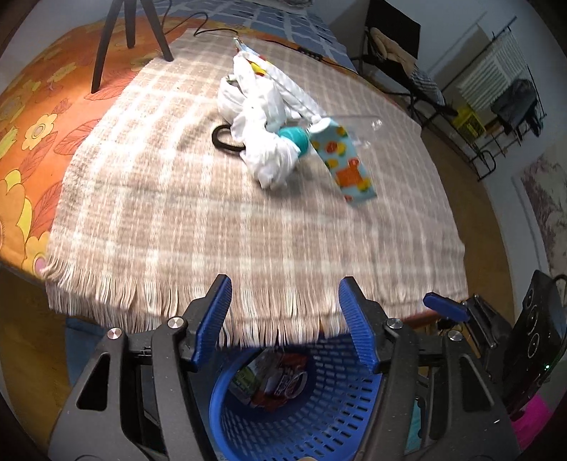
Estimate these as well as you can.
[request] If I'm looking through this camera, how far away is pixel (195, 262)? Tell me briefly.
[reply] I'd estimate 6 inches.
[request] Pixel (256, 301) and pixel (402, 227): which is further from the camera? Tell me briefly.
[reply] Pixel (402, 227) is further away.
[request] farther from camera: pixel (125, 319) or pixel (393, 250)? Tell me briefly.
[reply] Pixel (393, 250) lies farther out.
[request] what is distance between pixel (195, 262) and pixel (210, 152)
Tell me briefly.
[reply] roughly 4 inches
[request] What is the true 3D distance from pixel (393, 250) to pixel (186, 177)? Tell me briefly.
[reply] Estimated: 10 inches.
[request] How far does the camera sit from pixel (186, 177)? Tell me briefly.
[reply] Depth: 7 inches.
